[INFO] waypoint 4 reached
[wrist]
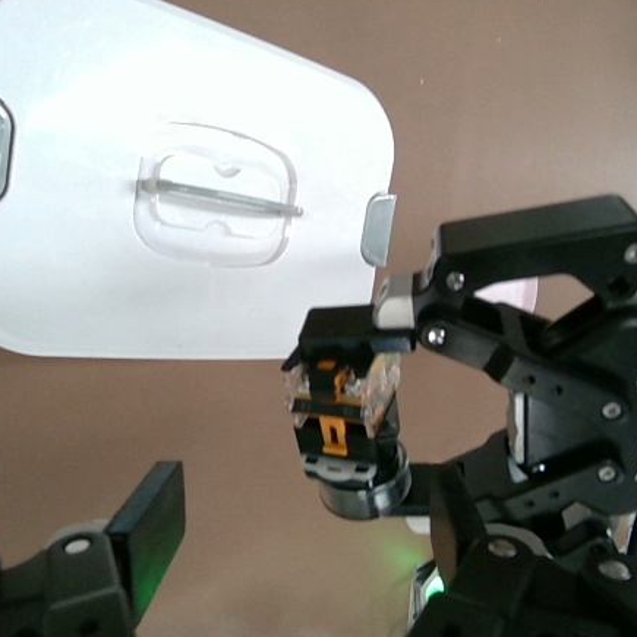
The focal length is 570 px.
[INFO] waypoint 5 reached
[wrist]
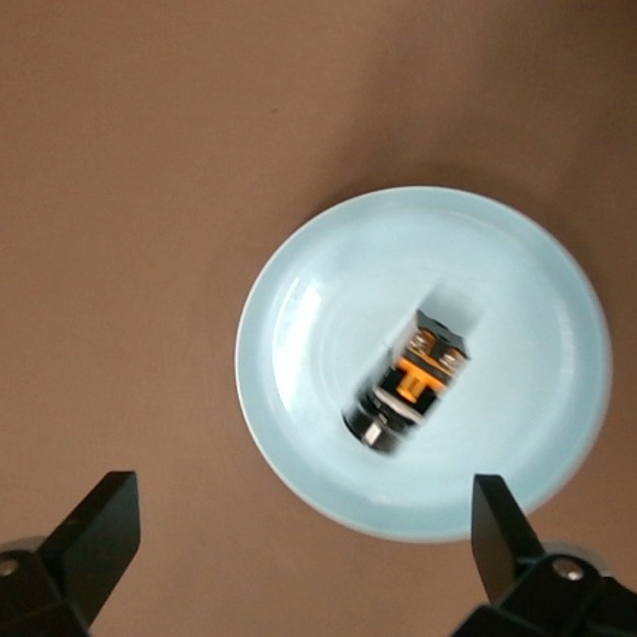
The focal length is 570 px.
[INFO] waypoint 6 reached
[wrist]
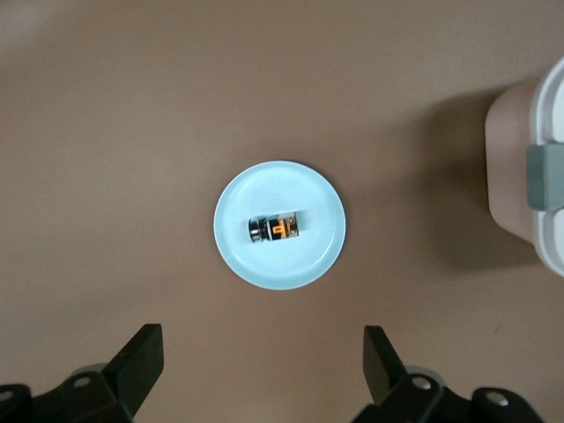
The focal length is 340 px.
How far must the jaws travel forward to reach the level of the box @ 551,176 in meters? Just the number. 0.17
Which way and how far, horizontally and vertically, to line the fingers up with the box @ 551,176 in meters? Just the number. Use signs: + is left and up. (-0.26, +0.08)
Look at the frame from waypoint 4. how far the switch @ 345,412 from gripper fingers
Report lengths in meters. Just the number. 0.04
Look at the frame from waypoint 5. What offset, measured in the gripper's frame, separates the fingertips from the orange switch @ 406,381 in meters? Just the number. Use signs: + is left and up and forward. (-0.04, +0.01, +0.10)
